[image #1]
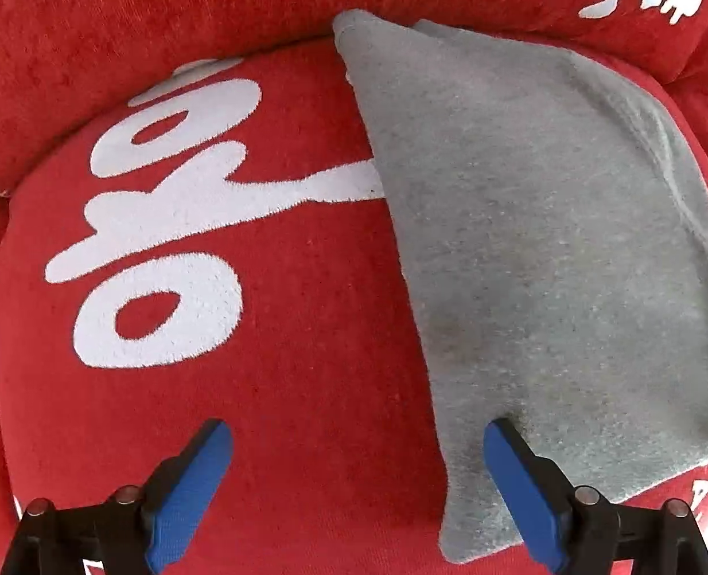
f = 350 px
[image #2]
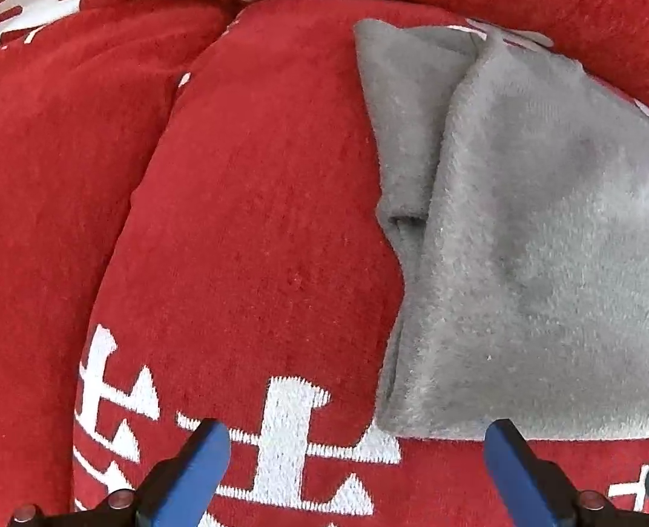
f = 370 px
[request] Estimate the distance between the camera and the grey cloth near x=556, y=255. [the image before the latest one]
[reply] Approximately 12.0 cm
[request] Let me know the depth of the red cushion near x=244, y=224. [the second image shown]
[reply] Approximately 18.2 cm
